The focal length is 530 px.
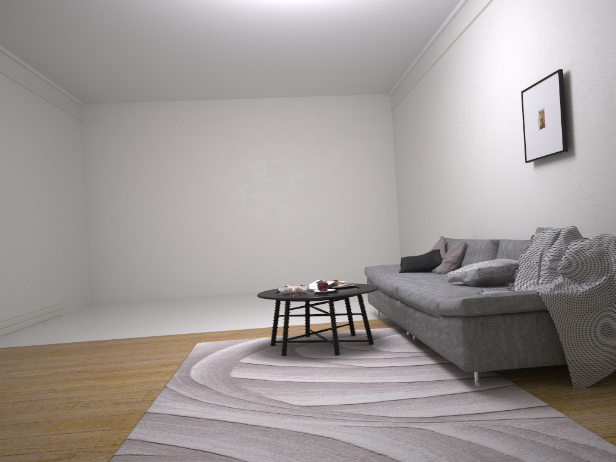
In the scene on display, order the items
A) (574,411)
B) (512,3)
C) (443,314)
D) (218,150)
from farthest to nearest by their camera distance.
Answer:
(218,150)
(512,3)
(443,314)
(574,411)

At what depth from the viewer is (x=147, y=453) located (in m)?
2.19

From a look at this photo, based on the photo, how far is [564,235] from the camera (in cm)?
309

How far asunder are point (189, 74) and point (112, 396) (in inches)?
211

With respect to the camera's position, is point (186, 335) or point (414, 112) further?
point (414, 112)

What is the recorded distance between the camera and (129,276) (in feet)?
28.3

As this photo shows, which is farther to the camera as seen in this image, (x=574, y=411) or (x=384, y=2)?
(x=384, y=2)

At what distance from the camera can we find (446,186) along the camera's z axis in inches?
255

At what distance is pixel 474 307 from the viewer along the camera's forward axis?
274cm

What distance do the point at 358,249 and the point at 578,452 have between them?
7083 millimetres

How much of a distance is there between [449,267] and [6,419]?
3.52m

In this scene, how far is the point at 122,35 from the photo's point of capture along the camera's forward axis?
5.90 m

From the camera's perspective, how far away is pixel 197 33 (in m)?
5.96

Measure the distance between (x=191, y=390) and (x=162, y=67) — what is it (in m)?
5.21

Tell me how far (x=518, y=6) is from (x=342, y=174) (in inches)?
193

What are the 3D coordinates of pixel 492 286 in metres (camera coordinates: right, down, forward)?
(1.10, 0.37, 3.59)

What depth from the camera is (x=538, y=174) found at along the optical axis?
166 inches

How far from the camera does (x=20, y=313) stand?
6129mm

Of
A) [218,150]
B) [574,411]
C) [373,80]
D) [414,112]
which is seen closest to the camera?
[574,411]

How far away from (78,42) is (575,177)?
5.40 metres

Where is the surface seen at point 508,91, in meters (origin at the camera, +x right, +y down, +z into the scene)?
(1.56, -1.23, 4.65)

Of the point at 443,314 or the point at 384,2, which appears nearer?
the point at 443,314

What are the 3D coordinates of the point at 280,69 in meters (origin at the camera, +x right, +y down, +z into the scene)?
(-0.68, -2.26, 7.42)
